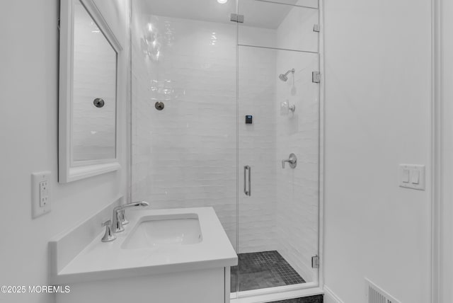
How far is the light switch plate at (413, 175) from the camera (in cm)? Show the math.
Opposite edges: (398, 177), (424, 177)
Actual size ≈ 12.6 cm
Size in pixels = 424 − 398 = 26 px
Focal length ≈ 220 px
Depth = focal length × actual size ÷ size in pixels = 220 × 12.6 ÷ 26 = 106.6 cm
